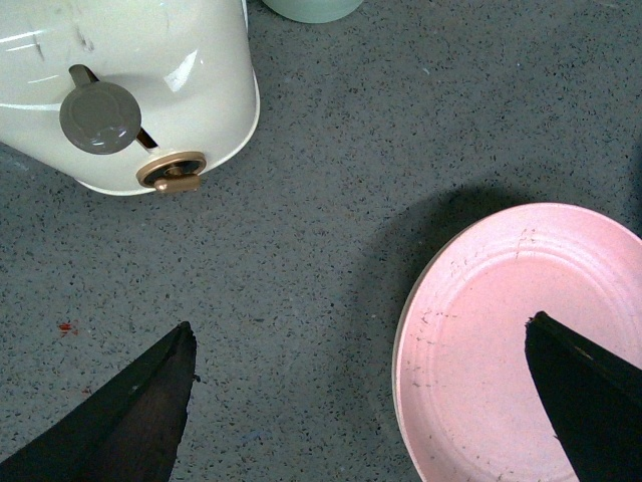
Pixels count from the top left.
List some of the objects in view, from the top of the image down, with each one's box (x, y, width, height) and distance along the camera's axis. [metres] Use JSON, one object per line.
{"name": "white toaster", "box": [0, 0, 260, 195], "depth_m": 0.126}
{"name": "pink plate", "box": [392, 203, 250, 279], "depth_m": 0.270}

